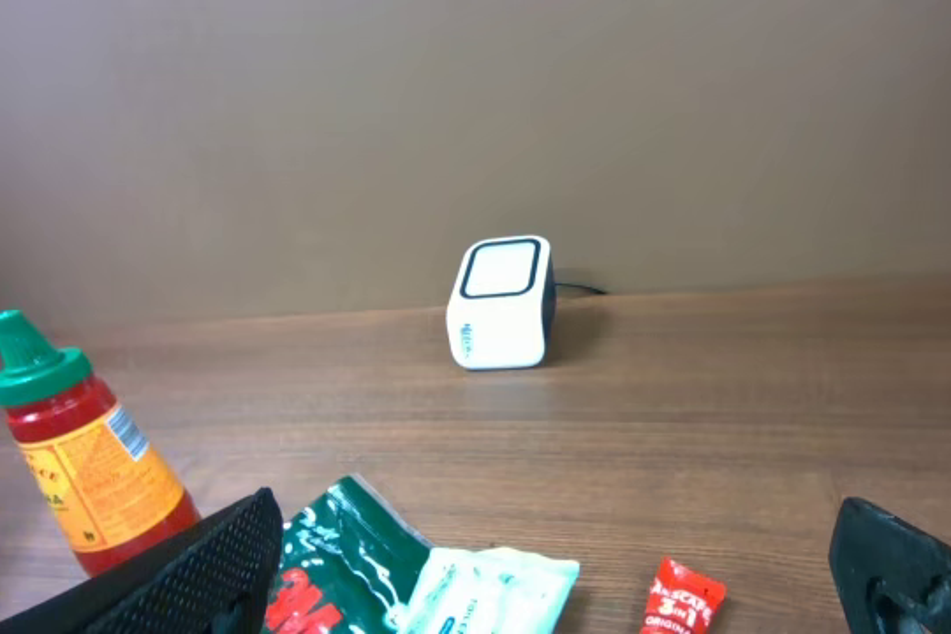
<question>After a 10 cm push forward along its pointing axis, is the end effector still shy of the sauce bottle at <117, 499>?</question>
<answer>yes</answer>
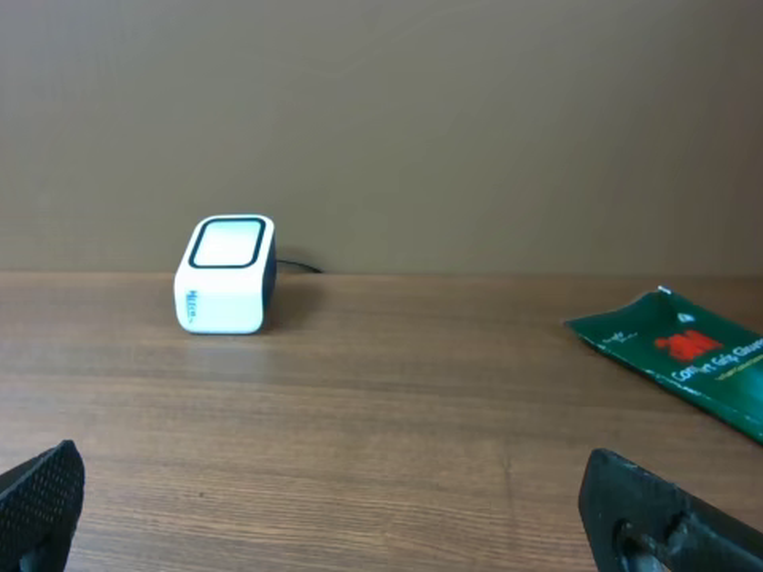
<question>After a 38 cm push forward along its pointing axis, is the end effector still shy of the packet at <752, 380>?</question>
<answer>no</answer>
